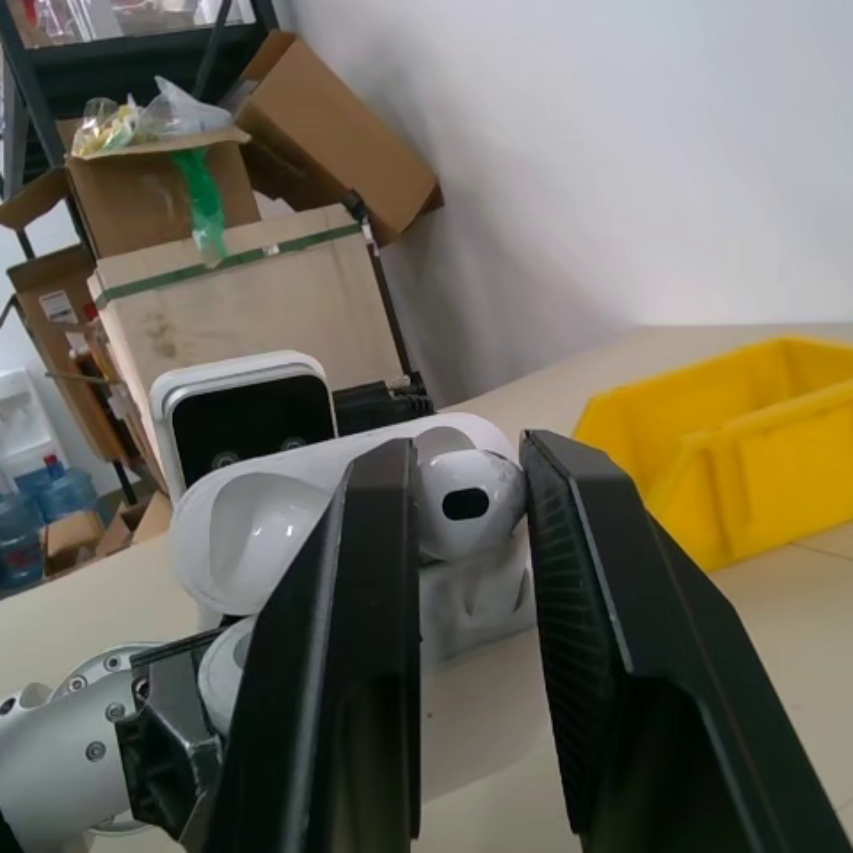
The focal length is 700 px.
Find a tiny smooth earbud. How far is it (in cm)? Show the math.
Position in the image: (466, 505)
Opposite edges: (472, 450), (472, 551)
Size in the image = 551 − 450 = 101 px
Actual size ≈ 1.3 cm
Distance = focal length × actual size ÷ size in the image = 700 × 1.3 ÷ 101 = 9.0 cm
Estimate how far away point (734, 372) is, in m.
0.491
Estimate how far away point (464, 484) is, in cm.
9.3
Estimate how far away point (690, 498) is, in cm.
36.1
